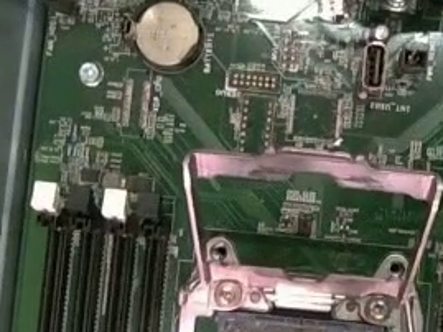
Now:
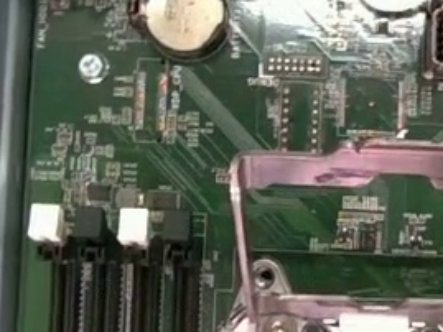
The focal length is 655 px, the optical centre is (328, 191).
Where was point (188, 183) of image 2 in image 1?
[162, 172]
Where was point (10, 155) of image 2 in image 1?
[20, 140]
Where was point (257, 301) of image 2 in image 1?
[209, 269]
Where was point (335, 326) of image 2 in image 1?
[272, 294]
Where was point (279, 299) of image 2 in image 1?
[227, 269]
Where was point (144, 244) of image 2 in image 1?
[122, 218]
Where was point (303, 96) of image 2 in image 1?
[260, 107]
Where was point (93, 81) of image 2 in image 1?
[90, 84]
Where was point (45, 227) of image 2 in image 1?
[44, 200]
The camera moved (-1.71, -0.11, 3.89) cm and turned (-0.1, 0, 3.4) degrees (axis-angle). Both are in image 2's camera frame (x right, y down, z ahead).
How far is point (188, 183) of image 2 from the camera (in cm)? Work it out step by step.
In image 1: (162, 172)
Lens distortion: small
With the camera's turn undone = (162, 172) rotated by (0.1, 0, -3.4) degrees = (161, 181)
Disparity in x = 161 - 188 = -27 px
Pixels from centre = 161 - 328 = -167 px
Depth = (focal length * move right - pixels from centre * move ahead) / disparity = (655 * (-1.71) - (-167) * 3.89) / (-27) = (-1120.05 - (-649.63)) / (-27) = -470.42 / (-27) = 17.4 cm
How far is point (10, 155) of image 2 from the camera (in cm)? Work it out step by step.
In image 1: (20, 140)
Lens distortion: small
With the camera's turn undone = (20, 140) rotated by (0.1, 0, -3.4) degrees = (17, 157)
Disparity in x = 17 - 10 = 7 px, too small to triangulate
Estimated depth ~ 16.4 cm
